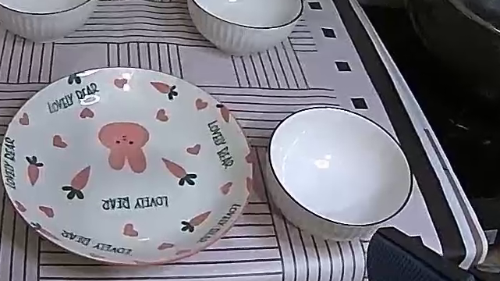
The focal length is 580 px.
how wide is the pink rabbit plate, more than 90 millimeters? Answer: Yes.
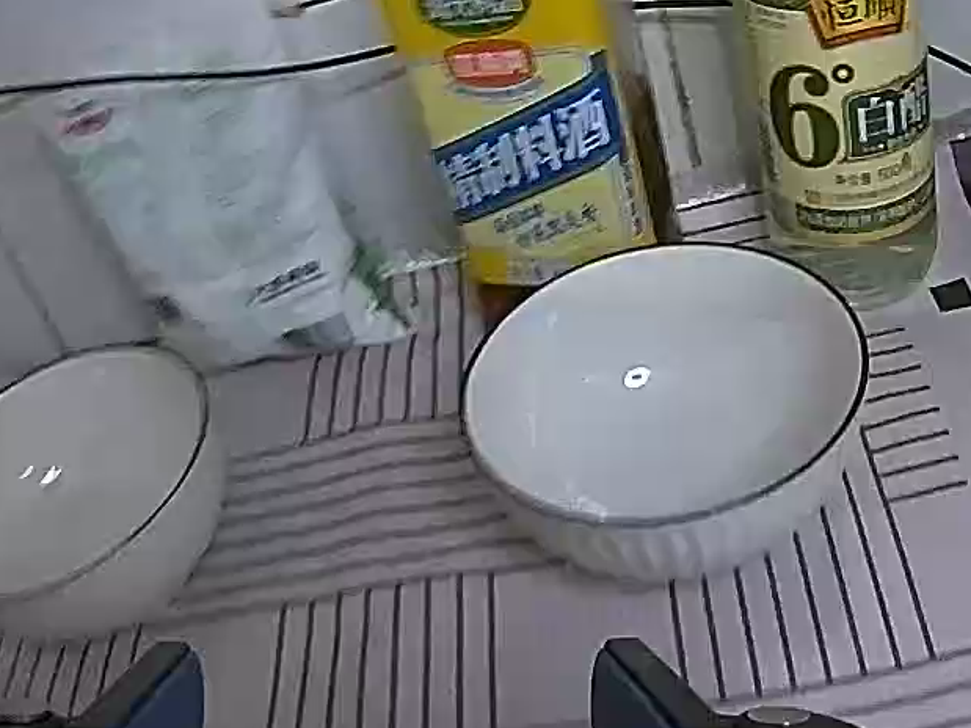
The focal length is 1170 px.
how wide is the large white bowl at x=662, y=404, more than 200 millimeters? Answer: No.
